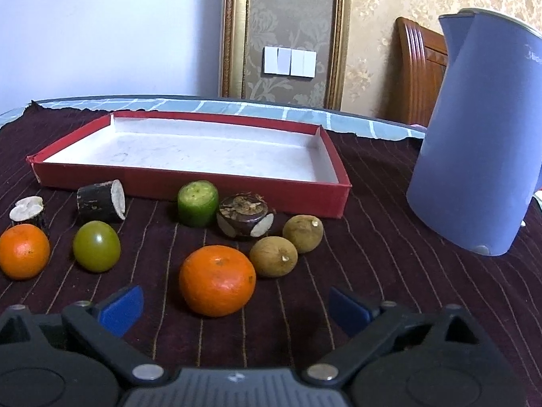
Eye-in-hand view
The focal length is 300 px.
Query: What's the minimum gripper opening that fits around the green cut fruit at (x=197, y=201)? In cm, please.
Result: 3 cm.
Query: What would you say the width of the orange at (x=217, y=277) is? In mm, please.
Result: 43 mm.
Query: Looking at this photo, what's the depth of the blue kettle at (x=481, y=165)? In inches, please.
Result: 8 in.
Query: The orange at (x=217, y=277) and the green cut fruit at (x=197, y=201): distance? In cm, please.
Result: 9 cm.
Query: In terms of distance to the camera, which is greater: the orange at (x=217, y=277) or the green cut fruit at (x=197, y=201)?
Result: The green cut fruit.
